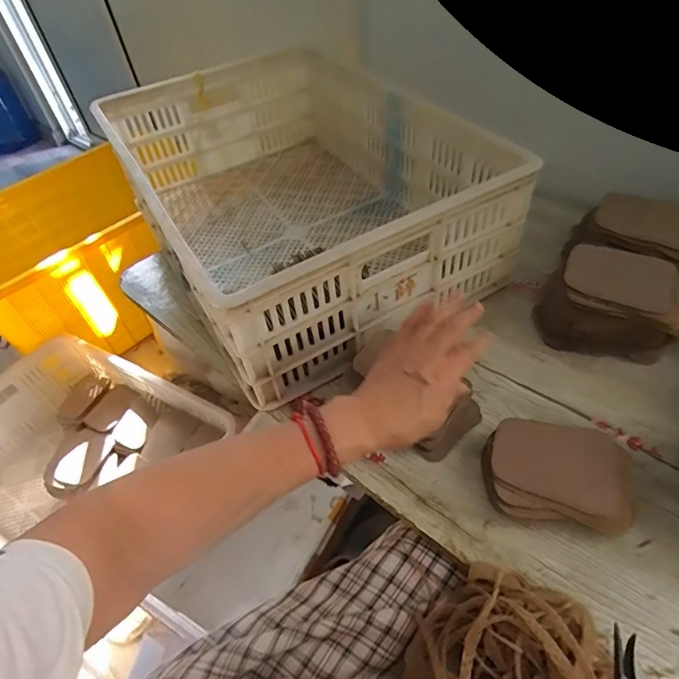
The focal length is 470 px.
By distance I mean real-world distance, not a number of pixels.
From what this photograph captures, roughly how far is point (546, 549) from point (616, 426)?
0.170m

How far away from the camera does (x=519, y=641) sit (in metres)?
0.356

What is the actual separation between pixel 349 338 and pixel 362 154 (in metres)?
0.499

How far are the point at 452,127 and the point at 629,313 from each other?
1.123ft

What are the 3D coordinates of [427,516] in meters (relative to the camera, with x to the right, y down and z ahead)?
(0.087, 0.174, 0.463)

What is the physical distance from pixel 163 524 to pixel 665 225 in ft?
2.135

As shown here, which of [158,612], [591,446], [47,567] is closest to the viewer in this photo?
[47,567]

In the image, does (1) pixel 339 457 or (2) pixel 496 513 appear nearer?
(1) pixel 339 457

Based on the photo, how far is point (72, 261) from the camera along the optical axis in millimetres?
1212

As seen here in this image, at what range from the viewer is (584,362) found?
1.908 feet

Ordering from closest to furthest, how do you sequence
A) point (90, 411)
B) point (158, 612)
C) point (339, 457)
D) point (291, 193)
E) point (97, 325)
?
point (339, 457) < point (158, 612) < point (291, 193) < point (90, 411) < point (97, 325)

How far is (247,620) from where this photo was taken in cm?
45.2

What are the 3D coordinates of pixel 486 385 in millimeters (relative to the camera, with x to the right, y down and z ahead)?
(177, 56, 566)

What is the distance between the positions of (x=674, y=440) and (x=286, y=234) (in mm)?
626

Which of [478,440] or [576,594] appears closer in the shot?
[576,594]

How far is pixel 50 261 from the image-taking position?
118.0 centimetres

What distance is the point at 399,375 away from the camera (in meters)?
0.400

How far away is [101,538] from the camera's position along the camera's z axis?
0.305 metres

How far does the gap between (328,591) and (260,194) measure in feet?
2.341

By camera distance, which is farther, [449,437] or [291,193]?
[291,193]

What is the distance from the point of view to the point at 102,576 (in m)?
0.301

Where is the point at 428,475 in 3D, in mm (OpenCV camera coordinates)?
(94, 144, 496)

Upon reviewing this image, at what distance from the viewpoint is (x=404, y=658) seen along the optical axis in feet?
1.310
